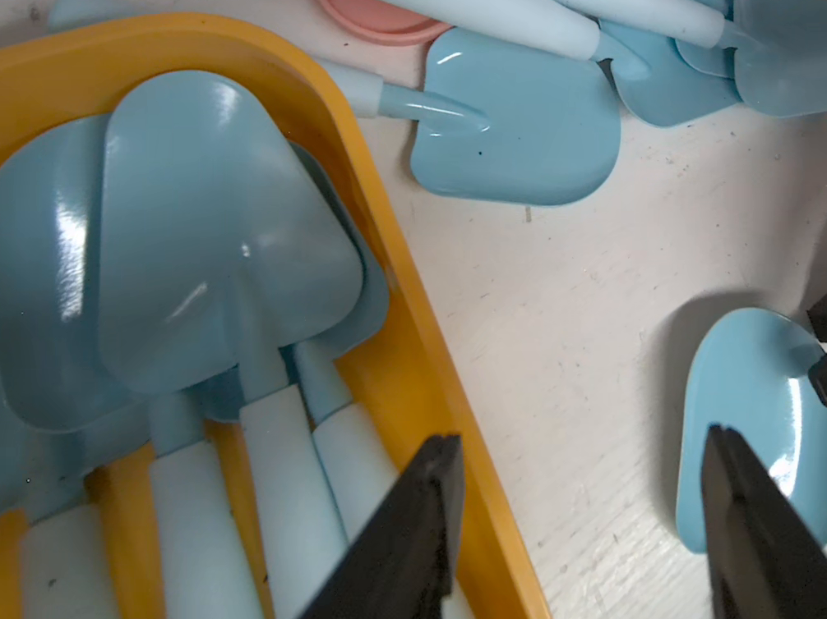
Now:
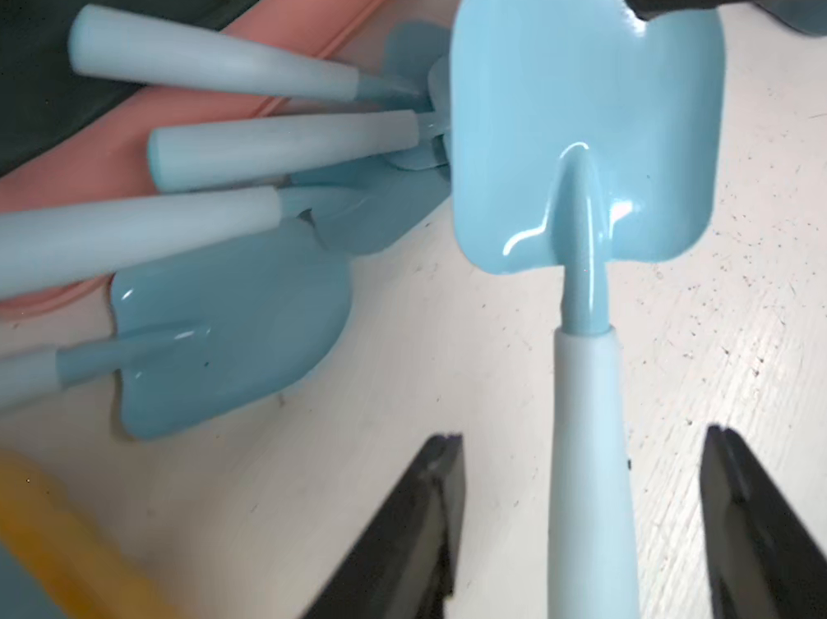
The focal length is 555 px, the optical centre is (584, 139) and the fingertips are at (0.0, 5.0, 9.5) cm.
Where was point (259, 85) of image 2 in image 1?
out of view
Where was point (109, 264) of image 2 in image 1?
[472, 21]
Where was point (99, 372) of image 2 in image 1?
[403, 115]
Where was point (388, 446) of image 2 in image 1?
[605, 304]
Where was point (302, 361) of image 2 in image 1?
[562, 190]
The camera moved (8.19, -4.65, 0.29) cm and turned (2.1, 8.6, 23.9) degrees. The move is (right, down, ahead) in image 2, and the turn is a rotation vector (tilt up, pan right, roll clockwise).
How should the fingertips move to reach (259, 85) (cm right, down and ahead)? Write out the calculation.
In image 1: out of view, so can't triangulate
Estimated depth ≈ 24.1 cm
Right of the camera = (x − centre x) × depth ÷ focal length = (259 − 584) × 24.1 ÷ 555 = -14.1 cm
Down from the camera = (y − centre y) × depth ÷ focal length = (85 − 139) × 24.1 ÷ 555 = -2.3 cm
Offset = (right, down, depth) − fingertips = (-14.1, -2.3, 24.1) − (0.0, 5.0, 9.5) = (-14.1, -7.3, 14.6) cm
Would the fingertips close on that exact spot? no
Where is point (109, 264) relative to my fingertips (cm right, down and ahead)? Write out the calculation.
In image 1: (472, 21)
Lens distortion: small
Without the rotation = (472, 21) rotated by (-2.1, -8.6, -23.9) degrees = (349, 112)
Shift in x = 349 − 109 = 240 px
Pixels from centre = 349 − 584 = -235 px
Depth = (focal length × move right − pixels from centre × move ahead) ÷ shift = (555 × 8.19 − (-235) × 0.29) ÷ 240 = (4545.45 − (-68.15)) ÷ 240 = 4613.6 ÷ 240 = 19.2 cm
Right of the camera ≈ -16.5 cm
Down from the camera ≈ 4.1 cm
Offset = (right, down, depth) − fingertips = (-16.5, 4.1, 19.2) − (0.0, 5.0, 9.5) = (-16.5, -0.9, 9.7) cm
Would the fingertips close on that exact spot? no
